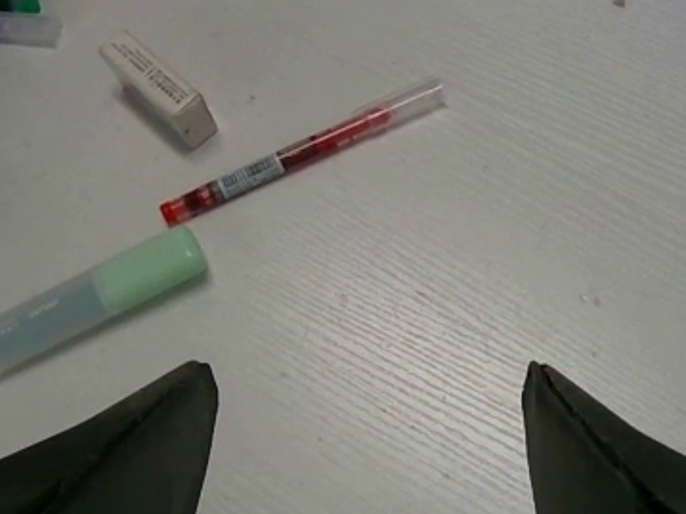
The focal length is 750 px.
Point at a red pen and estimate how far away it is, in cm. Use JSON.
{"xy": [423, 98], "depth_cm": 34.9}
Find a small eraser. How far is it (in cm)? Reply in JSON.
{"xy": [159, 86], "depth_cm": 33.0}
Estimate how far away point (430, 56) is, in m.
0.36
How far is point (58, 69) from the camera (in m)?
0.37
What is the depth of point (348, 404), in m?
0.31
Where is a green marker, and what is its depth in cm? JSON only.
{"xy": [167, 260], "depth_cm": 31.6}
